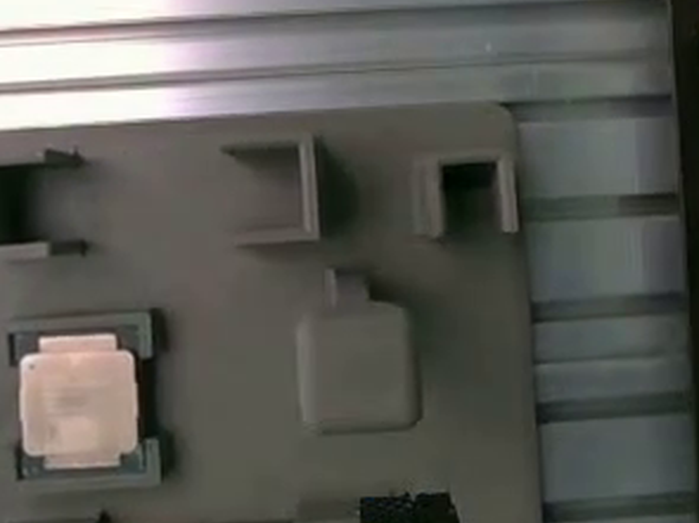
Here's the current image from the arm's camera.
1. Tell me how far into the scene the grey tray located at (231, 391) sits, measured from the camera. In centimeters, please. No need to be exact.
37 cm
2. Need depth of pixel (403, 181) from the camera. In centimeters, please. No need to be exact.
37 cm
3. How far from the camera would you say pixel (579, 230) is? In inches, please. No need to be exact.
15 in
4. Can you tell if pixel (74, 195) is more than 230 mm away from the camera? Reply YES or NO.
YES
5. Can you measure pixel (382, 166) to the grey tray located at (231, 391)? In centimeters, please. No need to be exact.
10 cm
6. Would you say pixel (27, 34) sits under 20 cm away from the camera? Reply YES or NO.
NO
